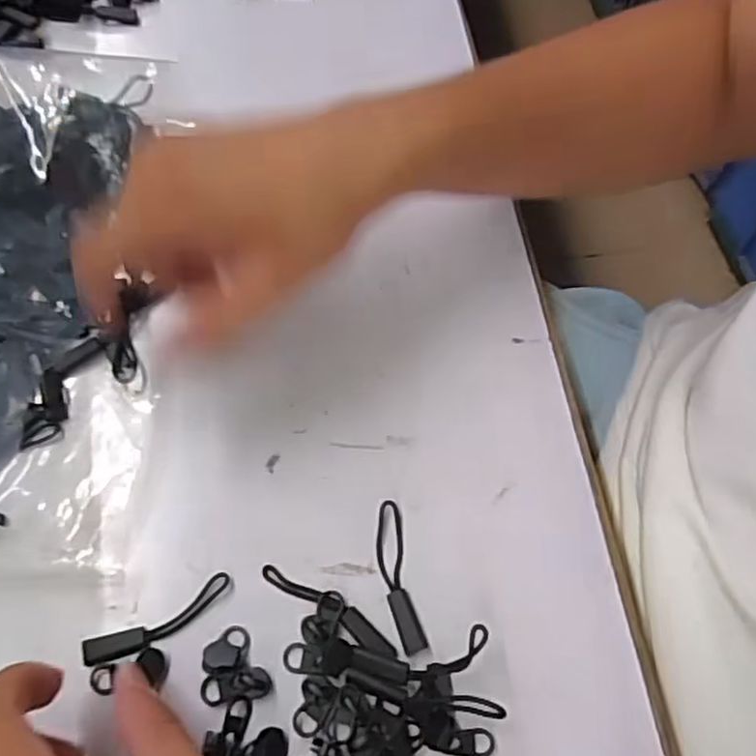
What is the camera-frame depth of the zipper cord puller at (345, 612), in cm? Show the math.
Opposite edges: (267, 564), (397, 655)
Real size across the view ≈ 6.3 cm
Size in the image = √((397 - 267)² + (655 - 564)²) = 159 px
Focal length ≈ 680 px
Depth = focal length · real size / size in the image = 680 · 6.3 / 159 = 26.9 cm
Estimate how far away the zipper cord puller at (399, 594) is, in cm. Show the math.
Opposite edges: (381, 502), (413, 656)
Real size across the view ≈ 6.4 cm
Size in the image = √((413 - 381)² + (656 - 502)²) = 157 px
Depth = focal length · real size / size in the image = 680 · 6.4 / 157 = 27.7 cm
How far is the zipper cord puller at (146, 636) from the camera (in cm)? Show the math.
Opposite edges: (82, 659), (231, 584)
Real size across the view ≈ 6.5 cm
Size in the image = √((231 - 82)² + (659 - 584)²) = 167 px
Depth = focal length · real size / size in the image = 680 · 6.5 / 167 = 26.5 cm
